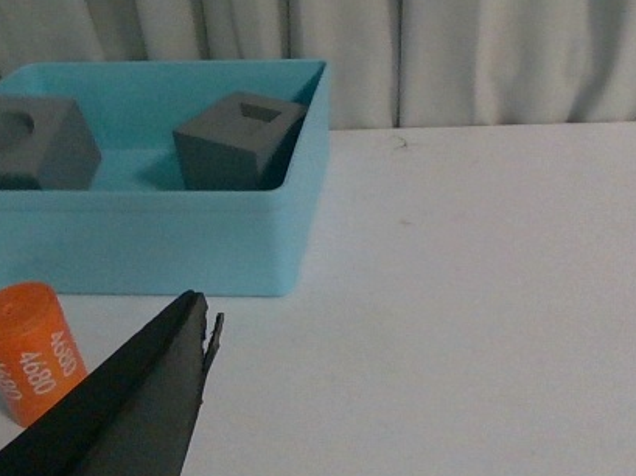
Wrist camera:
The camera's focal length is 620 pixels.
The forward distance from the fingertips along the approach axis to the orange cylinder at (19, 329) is 17.3 cm.
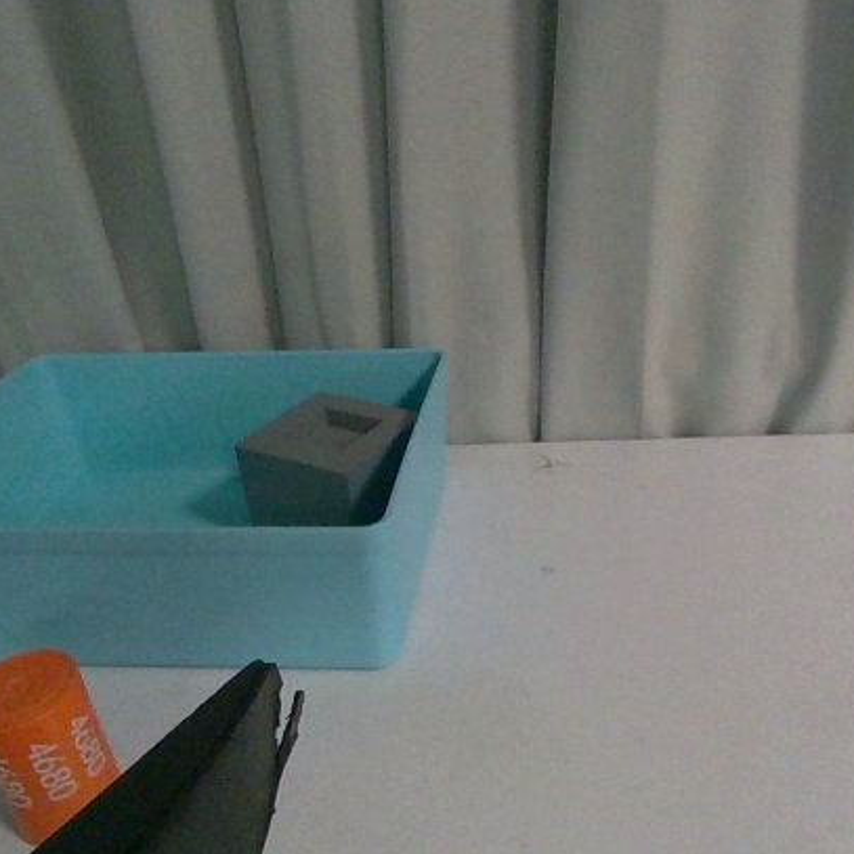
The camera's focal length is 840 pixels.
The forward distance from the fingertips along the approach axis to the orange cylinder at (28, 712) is 17.3 cm.
